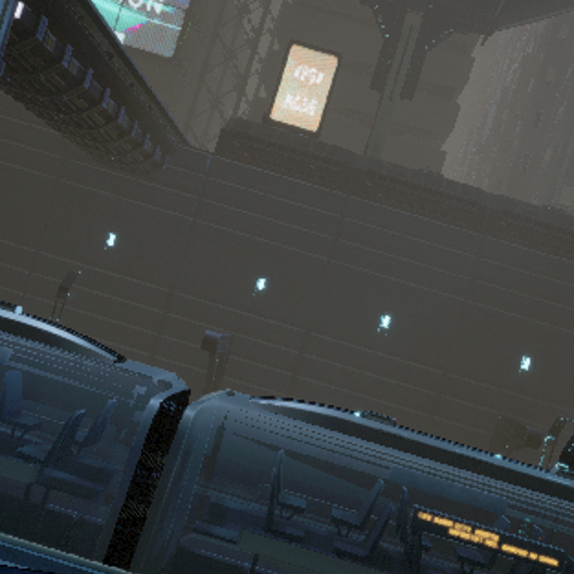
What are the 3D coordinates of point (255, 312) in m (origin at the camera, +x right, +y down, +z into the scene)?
(-1.27, 1.16, 25.18)

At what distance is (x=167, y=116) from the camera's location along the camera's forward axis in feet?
73.7

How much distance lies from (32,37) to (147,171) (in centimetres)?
1068

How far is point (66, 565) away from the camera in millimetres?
9360

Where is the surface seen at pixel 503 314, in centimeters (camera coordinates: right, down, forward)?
(912, 120, 2412)

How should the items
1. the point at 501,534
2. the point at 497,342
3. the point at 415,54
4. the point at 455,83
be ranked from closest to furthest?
the point at 501,534
the point at 497,342
the point at 415,54
the point at 455,83

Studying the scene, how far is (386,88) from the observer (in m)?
28.3

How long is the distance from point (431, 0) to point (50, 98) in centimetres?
2025

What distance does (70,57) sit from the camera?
15878mm

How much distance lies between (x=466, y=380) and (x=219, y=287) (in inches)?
439

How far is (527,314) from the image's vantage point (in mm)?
24075

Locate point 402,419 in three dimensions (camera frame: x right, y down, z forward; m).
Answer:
(4.88, 5.57, 24.03)

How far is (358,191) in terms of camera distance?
2532 cm

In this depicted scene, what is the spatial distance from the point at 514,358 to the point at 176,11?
28.4 metres

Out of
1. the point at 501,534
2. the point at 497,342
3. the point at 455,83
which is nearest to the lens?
the point at 501,534

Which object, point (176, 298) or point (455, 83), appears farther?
point (455, 83)

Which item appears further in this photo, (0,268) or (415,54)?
(415,54)

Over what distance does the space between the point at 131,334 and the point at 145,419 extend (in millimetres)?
18317

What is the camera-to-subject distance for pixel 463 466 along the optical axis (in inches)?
303

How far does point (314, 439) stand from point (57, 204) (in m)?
14.8

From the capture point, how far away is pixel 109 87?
60.6 ft

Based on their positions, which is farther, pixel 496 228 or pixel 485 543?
pixel 496 228

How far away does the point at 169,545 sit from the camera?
8545 millimetres
